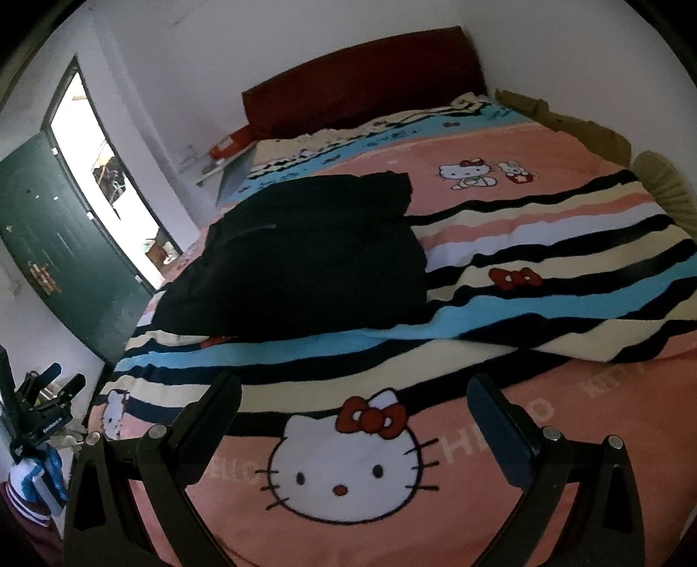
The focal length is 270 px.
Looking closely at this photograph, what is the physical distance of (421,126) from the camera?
100.2 cm

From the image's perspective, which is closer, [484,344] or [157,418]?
[484,344]

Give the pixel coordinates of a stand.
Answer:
(39, 415)

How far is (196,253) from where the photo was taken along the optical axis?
81.9cm

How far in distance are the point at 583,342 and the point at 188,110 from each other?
6.829 ft

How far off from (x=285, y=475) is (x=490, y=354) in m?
0.24

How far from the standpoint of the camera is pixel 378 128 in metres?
1.18

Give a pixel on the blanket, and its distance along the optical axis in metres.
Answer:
(523, 262), 0.332 metres

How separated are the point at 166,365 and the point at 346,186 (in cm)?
48.6

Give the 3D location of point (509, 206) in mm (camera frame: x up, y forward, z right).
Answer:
(181, 449, 307)

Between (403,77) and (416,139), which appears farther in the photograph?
(403,77)

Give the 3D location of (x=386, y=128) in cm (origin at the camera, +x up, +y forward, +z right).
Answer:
(83.3, 113.0, 16.1)

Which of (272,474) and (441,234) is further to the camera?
(441,234)

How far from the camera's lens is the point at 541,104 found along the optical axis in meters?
0.65

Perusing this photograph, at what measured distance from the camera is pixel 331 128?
4.472ft

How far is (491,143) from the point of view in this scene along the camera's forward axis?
69.6cm

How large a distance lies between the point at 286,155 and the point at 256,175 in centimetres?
20.6

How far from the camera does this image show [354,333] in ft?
1.19

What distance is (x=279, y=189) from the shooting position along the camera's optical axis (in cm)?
44.7
